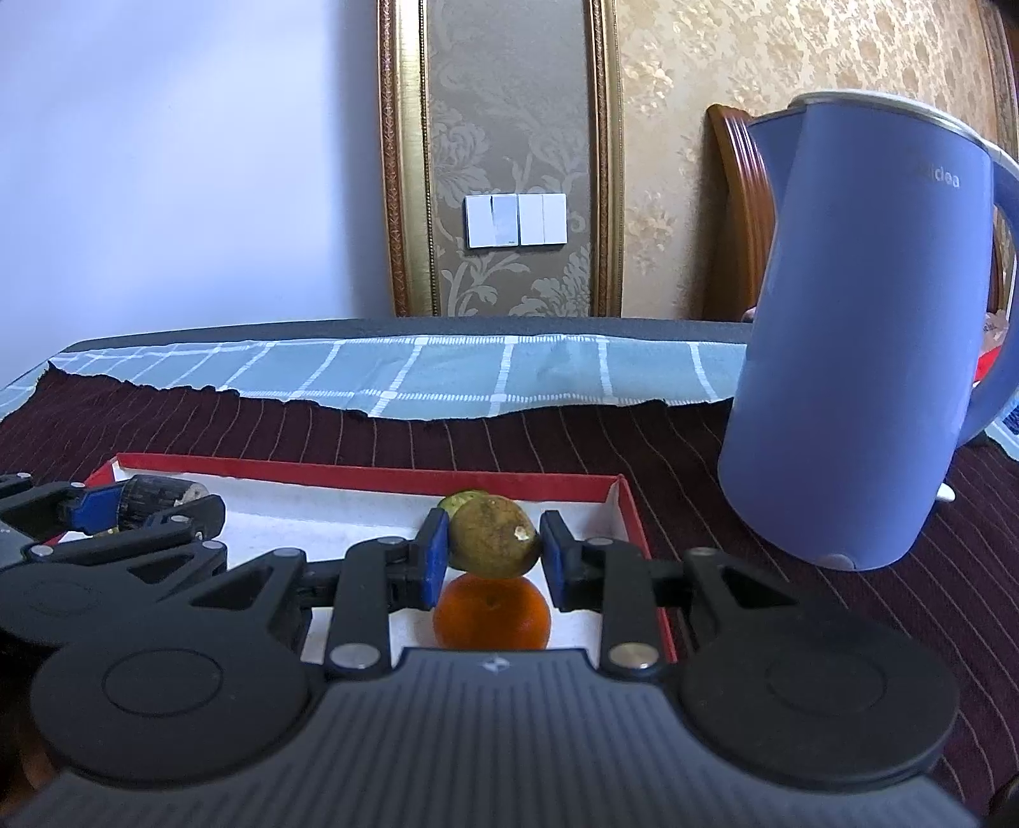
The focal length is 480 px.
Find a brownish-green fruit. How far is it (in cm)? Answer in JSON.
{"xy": [493, 541], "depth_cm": 12.7}
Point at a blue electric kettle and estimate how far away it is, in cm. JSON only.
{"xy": [854, 406], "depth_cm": 17.1}
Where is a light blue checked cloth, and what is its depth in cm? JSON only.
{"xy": [401, 378], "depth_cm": 41.7}
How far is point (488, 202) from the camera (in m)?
0.734
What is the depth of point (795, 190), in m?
0.177
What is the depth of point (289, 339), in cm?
52.0
